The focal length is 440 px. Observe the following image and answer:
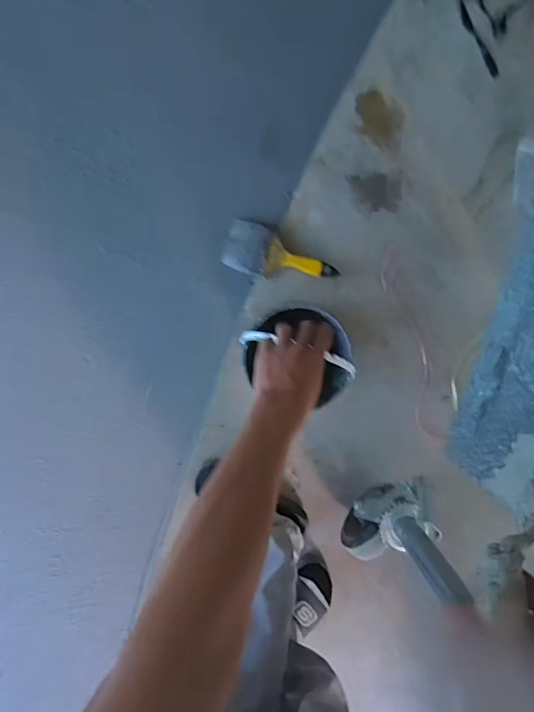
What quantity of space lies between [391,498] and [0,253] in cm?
83.6

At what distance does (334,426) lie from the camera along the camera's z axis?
88.7cm

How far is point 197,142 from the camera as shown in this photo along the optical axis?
853 mm

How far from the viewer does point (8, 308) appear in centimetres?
82.5

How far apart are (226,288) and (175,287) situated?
0.338 feet

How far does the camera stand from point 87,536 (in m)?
0.873

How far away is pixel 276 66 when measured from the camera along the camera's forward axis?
0.845 m

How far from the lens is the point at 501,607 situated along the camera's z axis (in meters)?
0.272

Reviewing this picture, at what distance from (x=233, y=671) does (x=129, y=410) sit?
2.155 feet

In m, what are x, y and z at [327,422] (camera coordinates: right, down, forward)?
(0.121, 0.133, 0.886)

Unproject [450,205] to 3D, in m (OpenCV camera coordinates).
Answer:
(0.359, -0.295, 0.866)

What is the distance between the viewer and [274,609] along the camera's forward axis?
66.3cm

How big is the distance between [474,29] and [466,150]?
0.236m

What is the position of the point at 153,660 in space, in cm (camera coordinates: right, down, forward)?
(-6.1, 16.2, 23.5)

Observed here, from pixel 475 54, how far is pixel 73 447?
1082 mm

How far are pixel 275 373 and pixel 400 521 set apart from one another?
0.394 metres

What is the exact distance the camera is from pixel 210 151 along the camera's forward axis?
855 mm

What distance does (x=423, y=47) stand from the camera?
0.835 m
